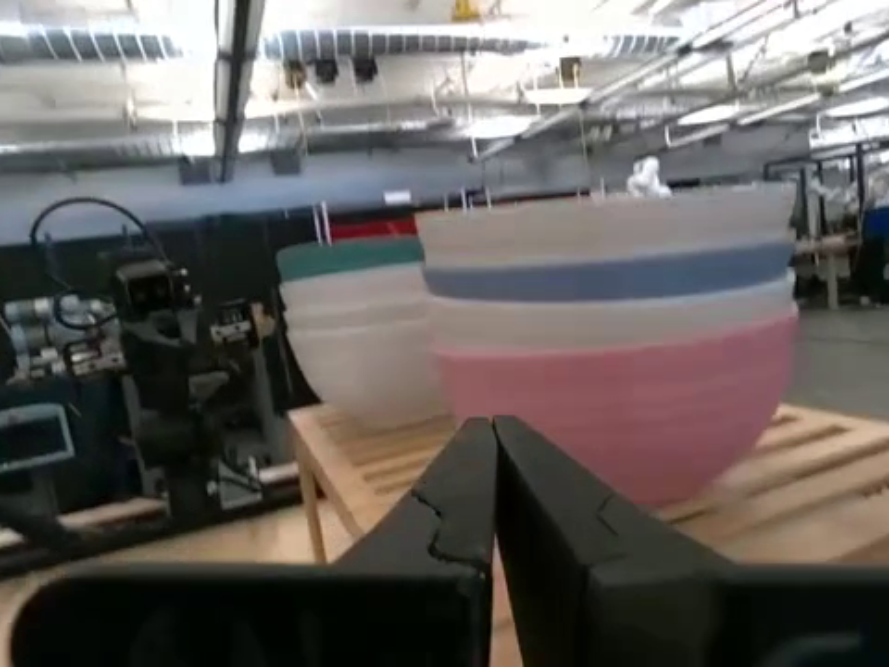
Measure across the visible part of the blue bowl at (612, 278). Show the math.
Physical span ~ 12.6 cm
Edge pixels: (431, 289), (785, 264)
Apparent span = sqrt((785 - 431)**2 + (289 - 264)**2) = 355 px
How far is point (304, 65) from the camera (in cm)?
474.6
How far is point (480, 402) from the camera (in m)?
0.235
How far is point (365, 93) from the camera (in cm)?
489.4
